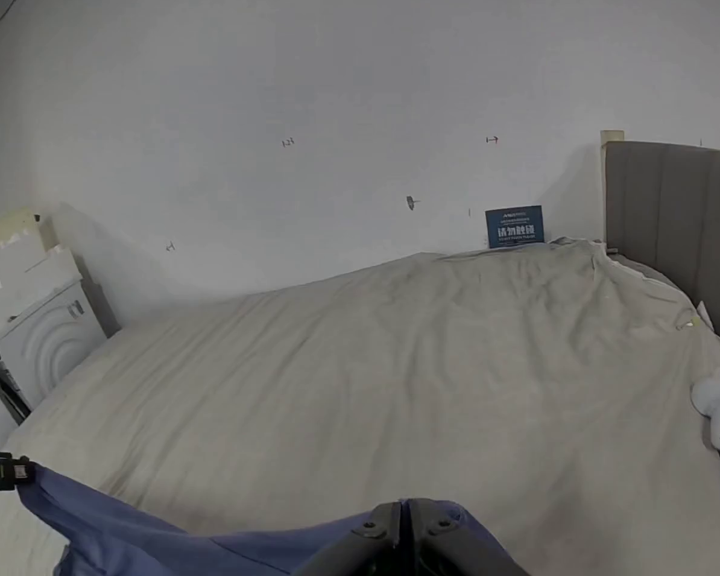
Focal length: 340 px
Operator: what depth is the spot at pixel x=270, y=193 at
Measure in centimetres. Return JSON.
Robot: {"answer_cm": 112.7}
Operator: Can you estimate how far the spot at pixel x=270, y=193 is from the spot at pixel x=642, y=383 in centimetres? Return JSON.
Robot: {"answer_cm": 112.8}
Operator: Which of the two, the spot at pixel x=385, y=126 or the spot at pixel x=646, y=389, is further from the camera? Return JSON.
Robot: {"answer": "spot at pixel x=385, y=126"}
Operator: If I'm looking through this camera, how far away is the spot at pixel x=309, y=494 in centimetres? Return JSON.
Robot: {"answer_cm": 34.5}
